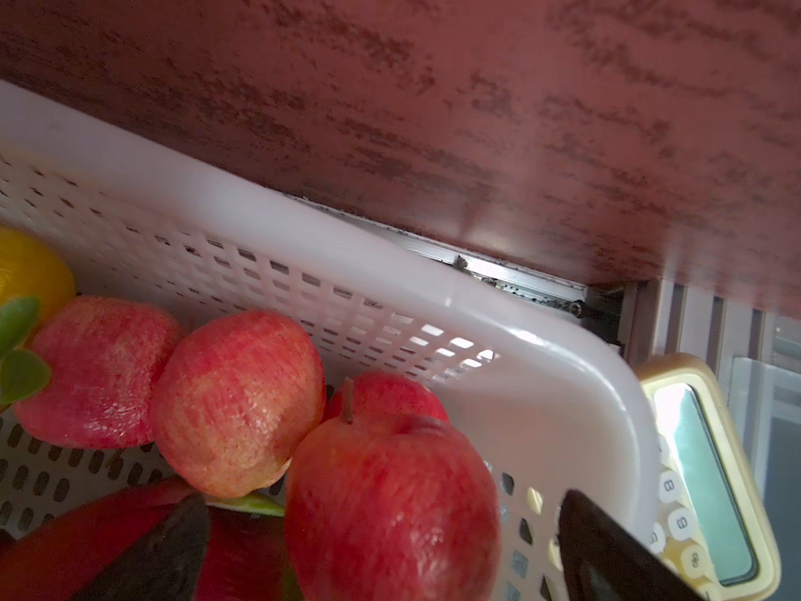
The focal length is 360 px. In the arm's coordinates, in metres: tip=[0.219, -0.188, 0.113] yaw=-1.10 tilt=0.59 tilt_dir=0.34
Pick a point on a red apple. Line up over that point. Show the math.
Red apple: pixel (393, 543)
Spot straight below the gripper: (374, 516)
Error right in the image ≈ 0.003 m
Error up in the image ≈ 0.000 m
Image right, in the arm's axes = (cos(yaw), sin(yaw)) = (cos(-1.10), sin(-1.10)) = (0.454, -0.891)
Image up, in the arm's axes = (-sin(yaw), cos(yaw)) = (0.891, 0.454)
Move = error right · image right + error up · image up = 0.003 · (0.454, -0.891) + 0.000 · (0.891, 0.454) = (0.001, -0.003) m
Target = tip + move = (0.219, -0.188) + (0.001, -0.003) = (0.220, -0.191) m
Distance to move = √(0.001² + (-0.003)²) = 0.003 m
Lined up already (within 0.02 m)? 0.003 < 0.02, so yes
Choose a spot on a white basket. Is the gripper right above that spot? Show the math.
White basket: pixel (537, 355)
Spot straight below the gripper: (374, 516)
Error right in the image ≈ 0.049 m
Error up in the image ≈ 0.039 m
Image right, in the arm's axes = (cos(yaw), sin(yaw)) = (cos(-1.10), sin(-1.10)) = (0.454, -0.891)
Image up, in the arm's axes = (-sin(yaw), cos(yaw)) = (0.891, 0.454)
Move = error right · image right + error up · image up = 0.049 · (0.454, -0.891) + 0.039 · (0.891, 0.454) = (0.057, -0.026) m
Target = tip + move = (0.219, -0.188) + (0.057, -0.026) = (0.276, -0.214) m
Distance to move = √(0.057² + (-0.026)²) = 0.063 m
Lined up (within 0.02 m)? 0.063 ≥ 0.02, so no
